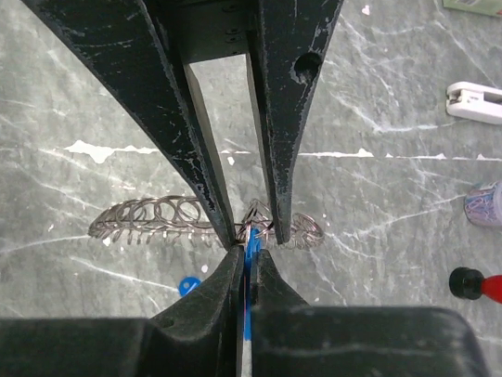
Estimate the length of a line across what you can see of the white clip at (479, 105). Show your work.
Actual span ≈ 4.3 cm
Edges: (477, 120), (484, 86)
Span in the image = sqrt((484 - 477)^2 + (120 - 86)^2) = 35 px
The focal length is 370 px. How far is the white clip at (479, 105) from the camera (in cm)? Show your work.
Distance from the camera = focal length * actual span / span in the image = 370 * 4.3 / 35 = 45.5 cm
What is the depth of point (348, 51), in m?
0.432
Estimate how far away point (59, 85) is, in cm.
32.3
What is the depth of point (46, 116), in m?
0.319
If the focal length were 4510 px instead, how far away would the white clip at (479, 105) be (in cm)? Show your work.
Distance from the camera = focal length * actual span / span in the image = 4510 * 4.3 / 35 = 554.1 cm
